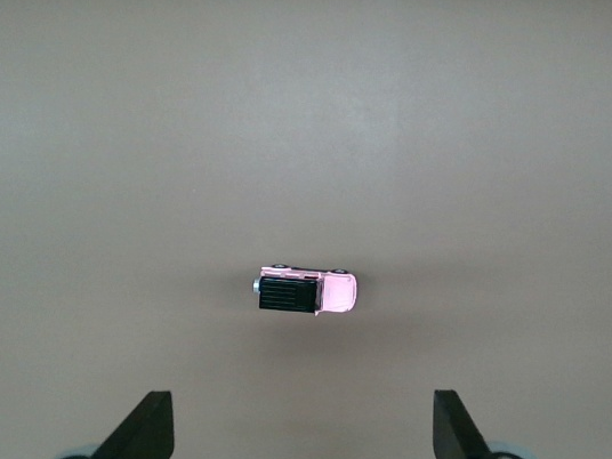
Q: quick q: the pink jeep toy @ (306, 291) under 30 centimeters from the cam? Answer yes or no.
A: no
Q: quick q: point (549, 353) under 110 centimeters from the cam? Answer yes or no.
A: yes
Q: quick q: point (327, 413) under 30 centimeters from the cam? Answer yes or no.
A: no
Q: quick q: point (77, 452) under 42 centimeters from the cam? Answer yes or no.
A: no
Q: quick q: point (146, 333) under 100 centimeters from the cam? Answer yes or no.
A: yes
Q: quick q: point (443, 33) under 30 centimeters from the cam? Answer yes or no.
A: no
